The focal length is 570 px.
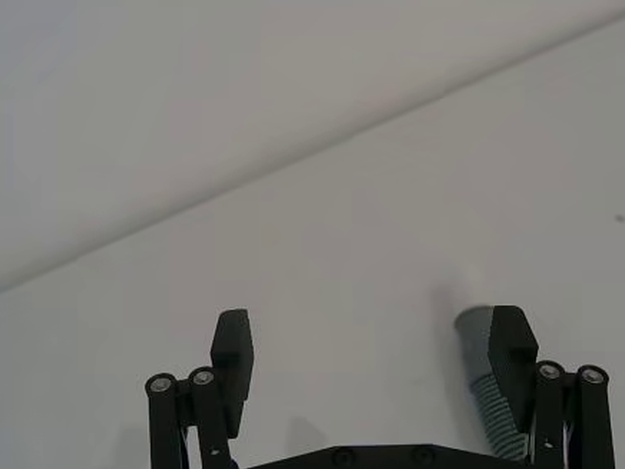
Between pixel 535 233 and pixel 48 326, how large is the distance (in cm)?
26.3

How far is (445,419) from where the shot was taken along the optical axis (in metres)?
0.239

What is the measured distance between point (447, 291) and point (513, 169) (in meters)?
0.107

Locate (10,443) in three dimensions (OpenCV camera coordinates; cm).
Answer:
(-13.1, 9.1, 24.8)

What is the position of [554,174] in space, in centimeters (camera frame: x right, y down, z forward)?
(14.9, -3.7, 33.9)

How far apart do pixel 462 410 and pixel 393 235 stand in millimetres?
108

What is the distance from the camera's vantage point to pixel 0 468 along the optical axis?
0.241 meters

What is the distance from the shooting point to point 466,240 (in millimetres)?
308

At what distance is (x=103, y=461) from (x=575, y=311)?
0.750ft

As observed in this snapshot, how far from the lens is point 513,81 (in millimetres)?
410

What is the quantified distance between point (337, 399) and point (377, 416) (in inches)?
0.77

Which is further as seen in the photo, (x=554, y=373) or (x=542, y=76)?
(x=542, y=76)

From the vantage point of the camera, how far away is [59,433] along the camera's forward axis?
0.249 m

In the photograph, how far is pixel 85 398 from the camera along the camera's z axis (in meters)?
0.260

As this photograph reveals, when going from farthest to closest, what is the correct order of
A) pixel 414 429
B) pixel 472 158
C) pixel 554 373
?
pixel 472 158, pixel 414 429, pixel 554 373

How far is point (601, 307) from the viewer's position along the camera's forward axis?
0.890ft

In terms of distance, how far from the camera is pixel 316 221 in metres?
0.327

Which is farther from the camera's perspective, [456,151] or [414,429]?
[456,151]

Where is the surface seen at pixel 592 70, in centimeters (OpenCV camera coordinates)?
(20.9, -12.2, 41.2)

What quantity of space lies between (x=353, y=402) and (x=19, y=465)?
0.473ft

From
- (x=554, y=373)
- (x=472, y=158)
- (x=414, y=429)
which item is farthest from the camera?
(x=472, y=158)

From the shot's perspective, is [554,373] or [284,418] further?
[284,418]

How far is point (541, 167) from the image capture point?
1.130 feet
